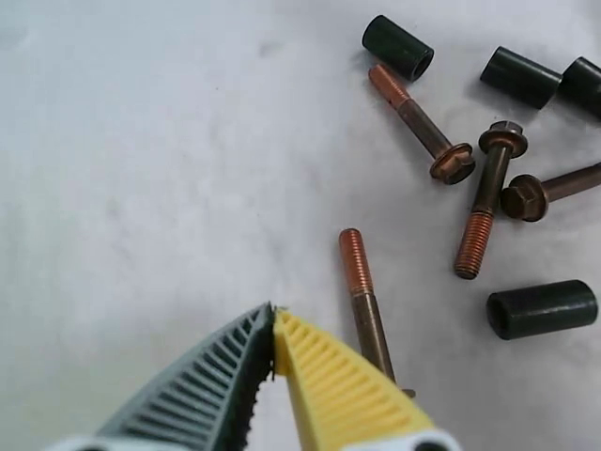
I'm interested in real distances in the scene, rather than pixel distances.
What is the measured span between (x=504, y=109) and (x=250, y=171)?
5.28 inches

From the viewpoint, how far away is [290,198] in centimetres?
20.6

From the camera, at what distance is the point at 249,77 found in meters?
0.238

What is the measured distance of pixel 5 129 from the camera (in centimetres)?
23.5

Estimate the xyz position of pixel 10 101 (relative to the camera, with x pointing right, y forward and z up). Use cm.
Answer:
(-16.7, 24.3, 7.2)

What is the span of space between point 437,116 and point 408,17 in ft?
0.232

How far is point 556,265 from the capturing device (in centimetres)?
18.4

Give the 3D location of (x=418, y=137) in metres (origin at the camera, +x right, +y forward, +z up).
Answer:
(0.057, 0.210, 0.044)

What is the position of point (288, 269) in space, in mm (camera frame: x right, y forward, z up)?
(-6, 191, -19)

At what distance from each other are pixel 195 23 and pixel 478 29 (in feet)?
0.543

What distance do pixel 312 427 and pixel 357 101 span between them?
178 mm

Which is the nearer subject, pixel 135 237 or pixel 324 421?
pixel 324 421

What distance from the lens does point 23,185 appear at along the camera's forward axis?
0.719ft

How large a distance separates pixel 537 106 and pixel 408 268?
11.0 centimetres

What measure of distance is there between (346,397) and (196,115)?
0.180 m

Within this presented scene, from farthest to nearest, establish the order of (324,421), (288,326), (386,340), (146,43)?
(146,43) > (386,340) > (288,326) > (324,421)

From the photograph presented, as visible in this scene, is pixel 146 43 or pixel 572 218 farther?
pixel 146 43

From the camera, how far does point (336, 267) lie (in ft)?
0.623

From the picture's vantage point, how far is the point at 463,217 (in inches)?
7.73

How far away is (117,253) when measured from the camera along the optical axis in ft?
0.656

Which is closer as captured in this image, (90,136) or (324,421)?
(324,421)

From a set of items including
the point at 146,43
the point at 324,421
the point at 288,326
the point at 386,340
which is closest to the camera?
the point at 324,421

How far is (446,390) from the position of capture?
163mm
